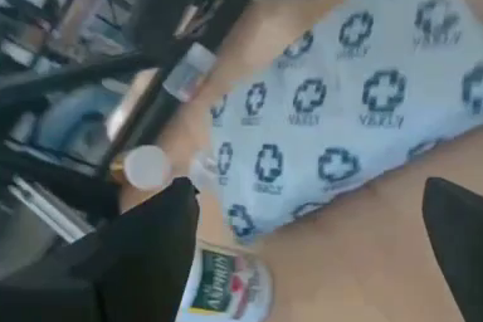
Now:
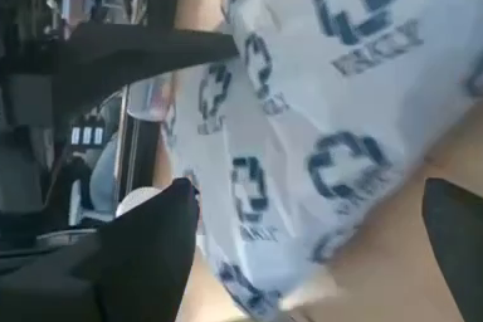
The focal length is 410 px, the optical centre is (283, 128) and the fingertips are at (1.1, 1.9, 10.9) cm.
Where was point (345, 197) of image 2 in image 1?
[330, 182]
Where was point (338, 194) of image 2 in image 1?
[328, 179]
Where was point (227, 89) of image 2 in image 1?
[263, 100]
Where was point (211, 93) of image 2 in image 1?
[255, 100]
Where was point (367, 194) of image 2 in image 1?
[341, 185]
